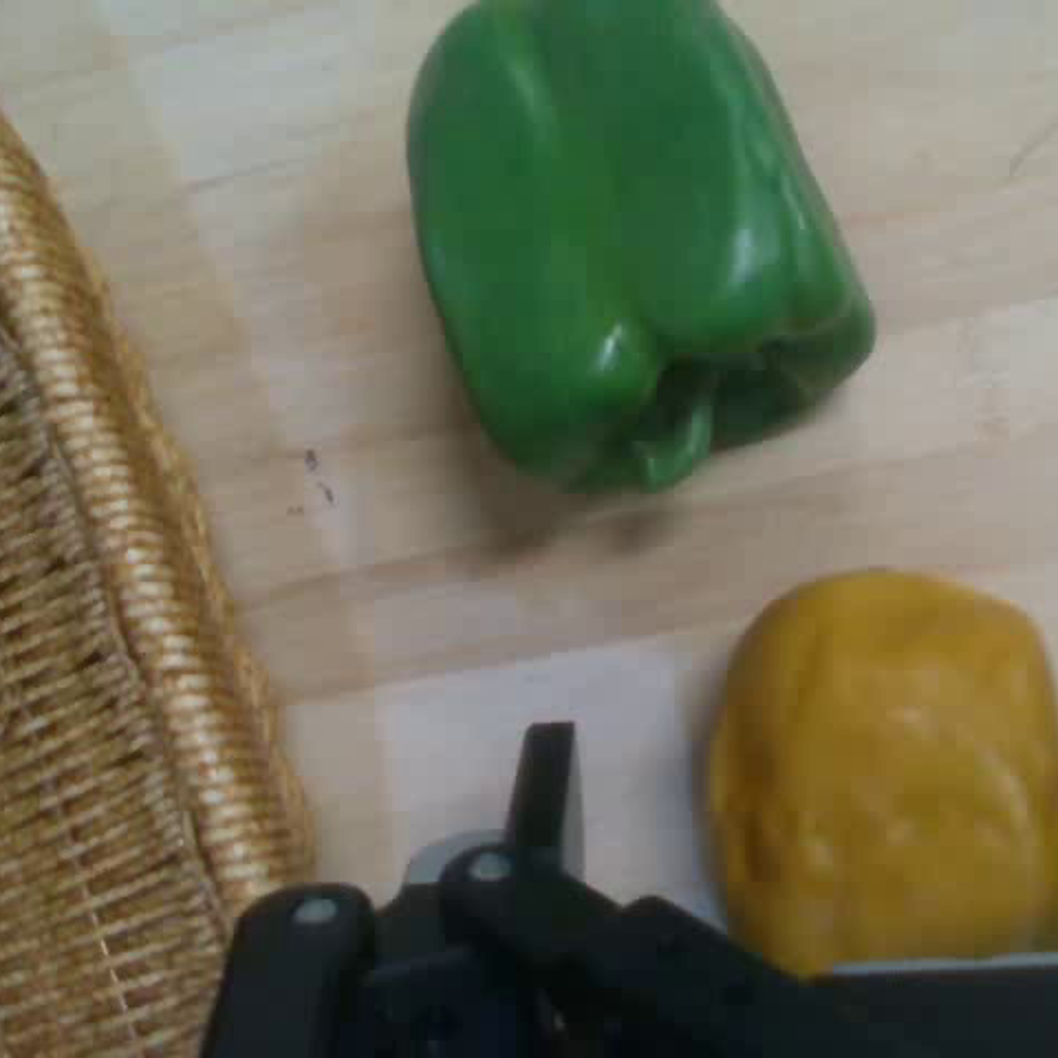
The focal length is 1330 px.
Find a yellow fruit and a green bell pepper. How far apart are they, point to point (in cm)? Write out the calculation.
Yellow fruit: at (898, 821), depth: about 20.4 cm
Green bell pepper: at (649, 296), depth: about 20.0 cm
Difference in the image plane: about 8.8 cm
Depth difference = 20.4 - 20.0 = 0.4 cm
Distance = sqrt(difference in the image plane^2 + depth difference^2) = sqrt(8.8^2 + 0.4^2) = 8.8 cm
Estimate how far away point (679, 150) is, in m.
0.200
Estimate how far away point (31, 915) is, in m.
0.265
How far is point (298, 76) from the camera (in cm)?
27.8
